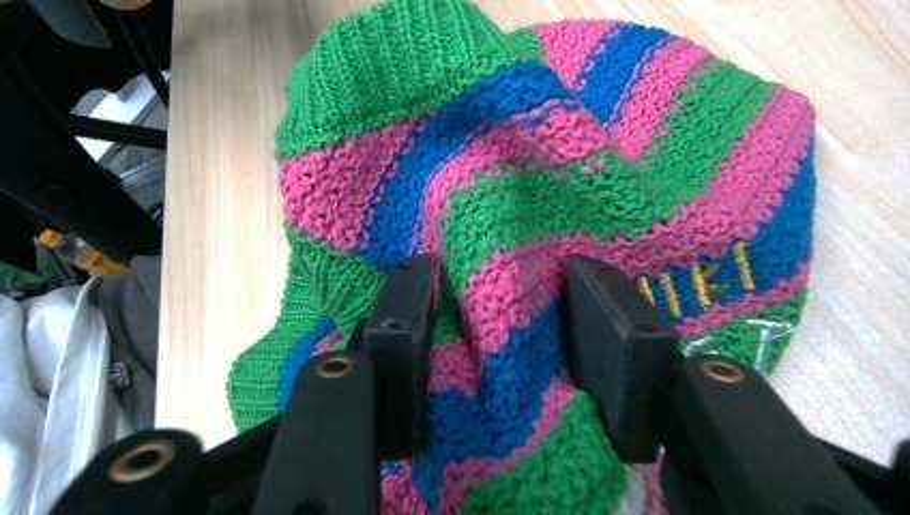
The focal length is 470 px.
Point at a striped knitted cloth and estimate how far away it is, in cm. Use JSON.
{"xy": [490, 149], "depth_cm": 9.2}
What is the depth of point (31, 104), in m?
0.323
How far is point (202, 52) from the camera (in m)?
0.255
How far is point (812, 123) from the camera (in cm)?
11.3
